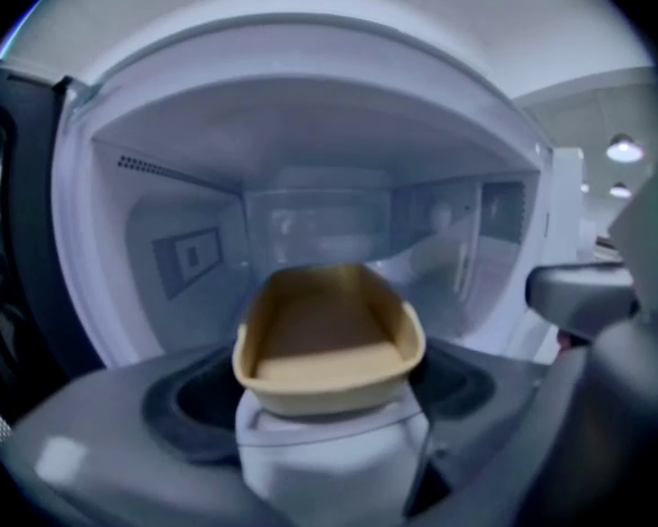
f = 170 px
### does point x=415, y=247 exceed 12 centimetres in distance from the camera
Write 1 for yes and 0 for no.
1

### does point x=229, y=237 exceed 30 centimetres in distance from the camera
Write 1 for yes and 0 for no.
0

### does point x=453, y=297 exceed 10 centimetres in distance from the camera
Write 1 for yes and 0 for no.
1

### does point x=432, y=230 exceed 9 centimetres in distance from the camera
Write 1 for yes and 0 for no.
1

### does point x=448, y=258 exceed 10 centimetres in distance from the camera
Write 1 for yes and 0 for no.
1

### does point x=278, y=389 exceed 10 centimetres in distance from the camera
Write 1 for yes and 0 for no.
0

